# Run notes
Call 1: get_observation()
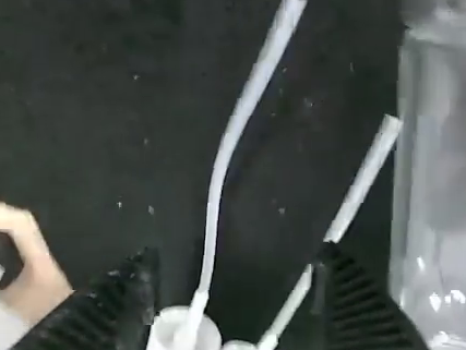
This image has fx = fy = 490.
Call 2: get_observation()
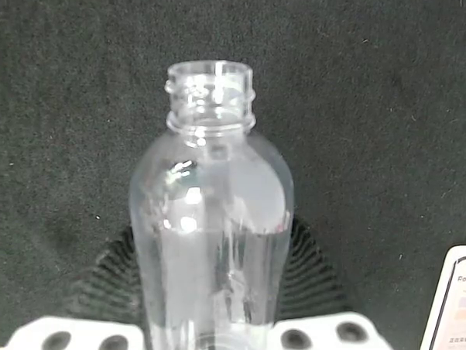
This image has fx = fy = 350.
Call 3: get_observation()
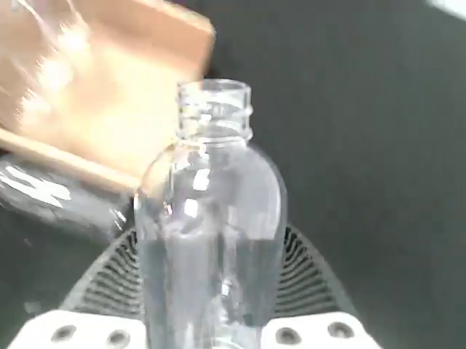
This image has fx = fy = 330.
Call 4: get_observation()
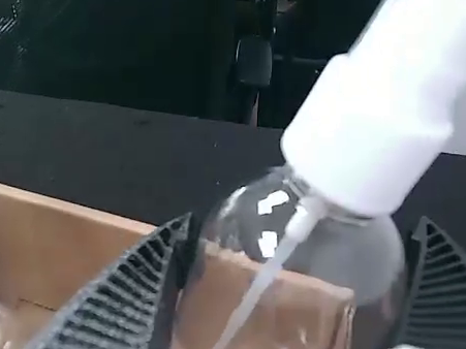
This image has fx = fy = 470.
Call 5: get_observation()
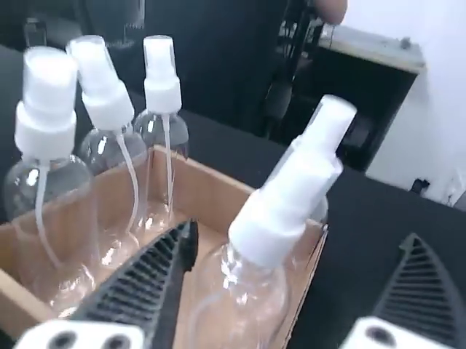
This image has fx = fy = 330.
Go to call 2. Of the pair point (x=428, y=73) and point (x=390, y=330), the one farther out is point (x=390, y=330).
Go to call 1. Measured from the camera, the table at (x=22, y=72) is 13.4 centimeters away.
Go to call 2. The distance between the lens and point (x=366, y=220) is 21.0 centimeters.
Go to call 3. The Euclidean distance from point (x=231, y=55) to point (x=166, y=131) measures 10.9 centimeters.
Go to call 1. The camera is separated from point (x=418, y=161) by 15.3 centimeters.
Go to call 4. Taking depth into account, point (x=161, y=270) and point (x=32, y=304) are 10.6 centimeters apart.
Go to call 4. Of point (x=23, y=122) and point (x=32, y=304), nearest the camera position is point (x=32, y=304).
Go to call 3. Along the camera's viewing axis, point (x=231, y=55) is 33.9 centimeters out.
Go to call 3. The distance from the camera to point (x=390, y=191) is 33.0 centimeters.
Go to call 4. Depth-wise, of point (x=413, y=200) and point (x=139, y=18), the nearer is point (x=413, y=200).
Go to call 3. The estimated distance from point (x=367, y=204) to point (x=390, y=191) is 2.9 centimeters.
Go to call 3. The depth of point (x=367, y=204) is 32.2 centimeters.
